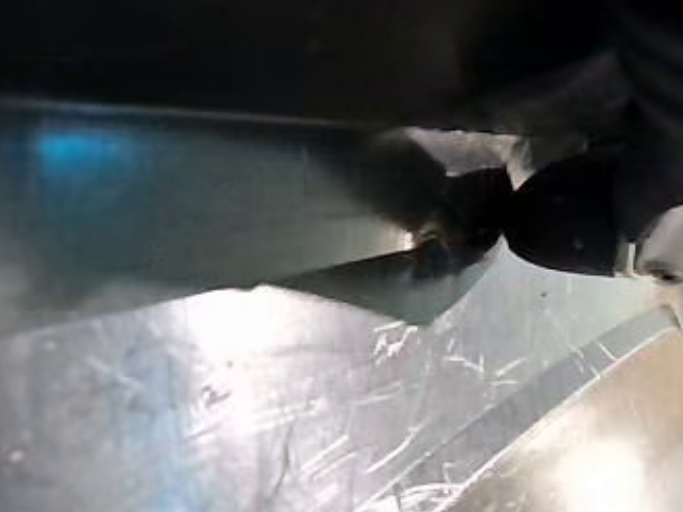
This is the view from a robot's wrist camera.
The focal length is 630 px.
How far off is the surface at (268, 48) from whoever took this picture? about 6.3 centimeters
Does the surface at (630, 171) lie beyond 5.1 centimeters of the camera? yes
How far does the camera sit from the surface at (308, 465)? about 8.0 centimeters
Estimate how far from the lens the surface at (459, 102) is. about 9.0 centimeters
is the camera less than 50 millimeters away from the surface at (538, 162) no
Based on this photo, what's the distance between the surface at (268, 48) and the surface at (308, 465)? about 5.1 centimeters
